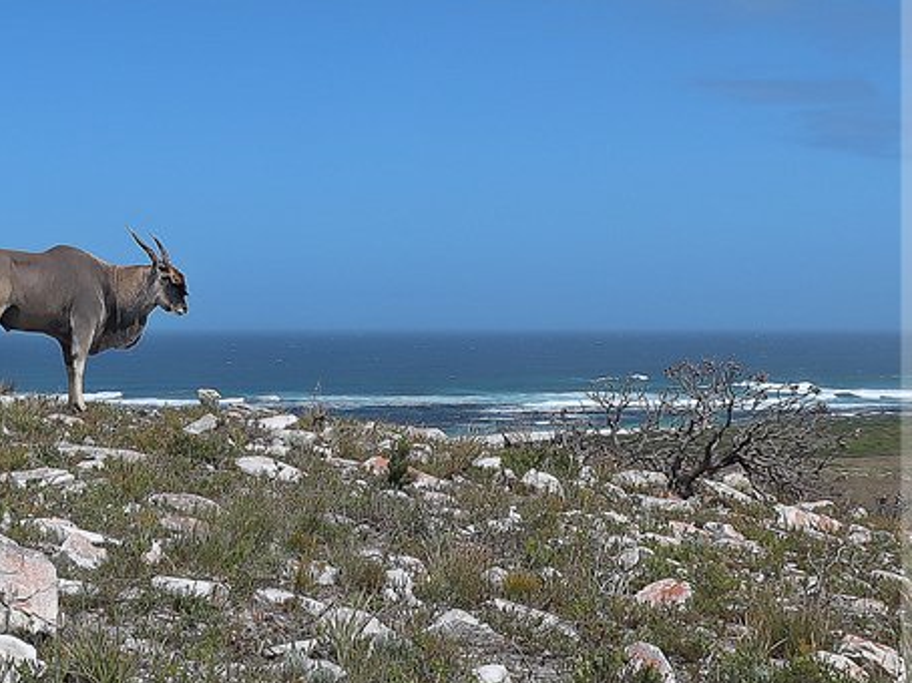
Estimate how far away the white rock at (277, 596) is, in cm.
770.5
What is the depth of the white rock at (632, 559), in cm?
957.0
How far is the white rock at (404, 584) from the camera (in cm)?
806.2
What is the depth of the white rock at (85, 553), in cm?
830.5
